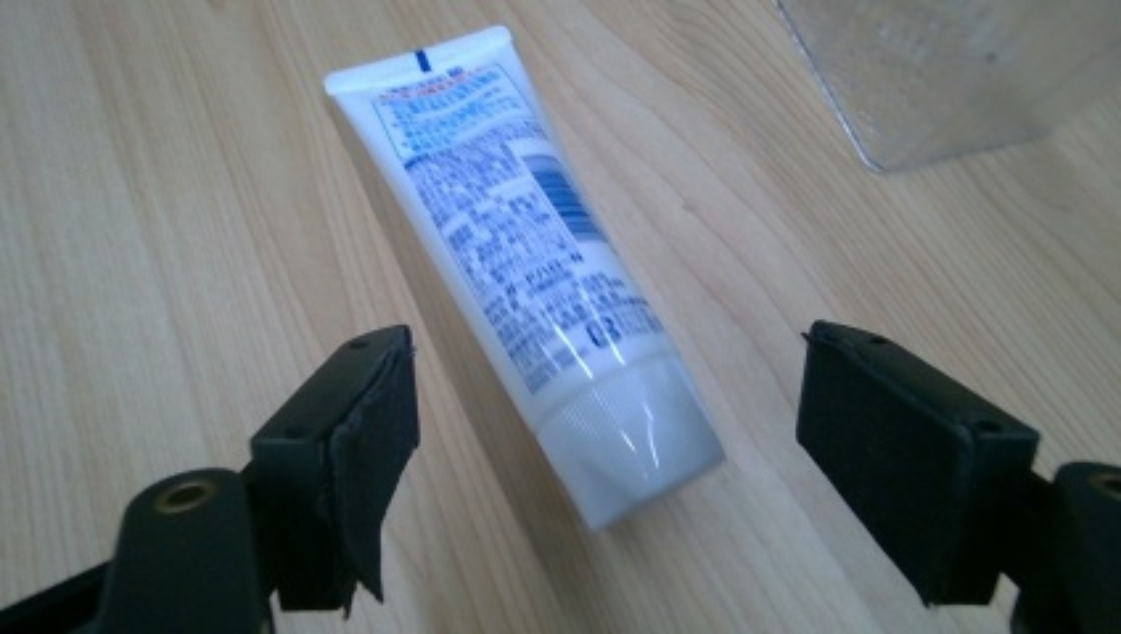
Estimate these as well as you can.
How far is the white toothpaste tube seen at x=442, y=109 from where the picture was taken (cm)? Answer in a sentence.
Along the camera's viewing axis, the white toothpaste tube seen at x=442, y=109 is 16.9 cm out.

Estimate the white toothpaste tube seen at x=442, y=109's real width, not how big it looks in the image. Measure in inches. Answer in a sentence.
The white toothpaste tube seen at x=442, y=109 is approximately 1.6 in in width.

